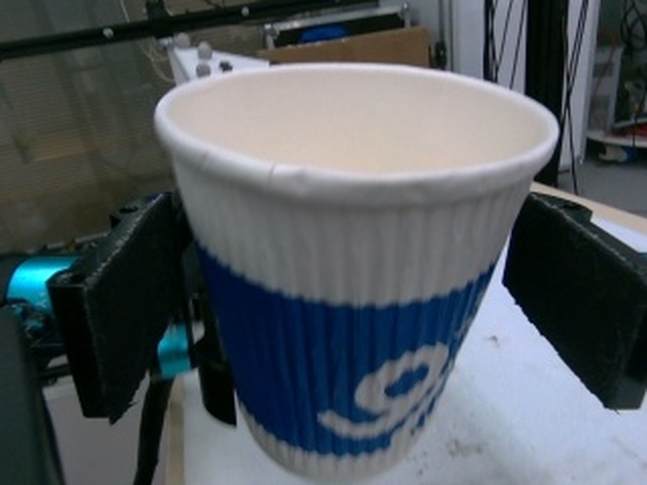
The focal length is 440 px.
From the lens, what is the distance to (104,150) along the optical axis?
2074 mm

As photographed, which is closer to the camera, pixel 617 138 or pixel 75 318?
pixel 75 318

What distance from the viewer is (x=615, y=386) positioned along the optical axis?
76mm

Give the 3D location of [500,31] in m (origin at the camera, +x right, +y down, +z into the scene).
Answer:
(0.573, -0.686, 1.436)

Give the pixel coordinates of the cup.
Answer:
(356, 265)

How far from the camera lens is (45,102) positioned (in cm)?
191.3

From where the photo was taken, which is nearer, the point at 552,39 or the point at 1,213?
the point at 552,39

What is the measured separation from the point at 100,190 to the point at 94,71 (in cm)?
56.0

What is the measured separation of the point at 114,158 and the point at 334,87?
2260 millimetres

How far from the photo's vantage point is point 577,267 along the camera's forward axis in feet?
0.27

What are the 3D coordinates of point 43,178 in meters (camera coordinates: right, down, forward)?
(-1.334, -0.304, 2.038)

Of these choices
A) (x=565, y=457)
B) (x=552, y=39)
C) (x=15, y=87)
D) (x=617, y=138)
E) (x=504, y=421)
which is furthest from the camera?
(x=617, y=138)

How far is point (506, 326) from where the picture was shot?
385 mm

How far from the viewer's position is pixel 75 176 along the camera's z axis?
2.08m

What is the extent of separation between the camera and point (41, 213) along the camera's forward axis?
2.10 m

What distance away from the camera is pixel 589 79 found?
2.23 meters

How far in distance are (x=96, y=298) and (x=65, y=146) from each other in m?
2.32

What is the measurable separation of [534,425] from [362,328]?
26.9 centimetres
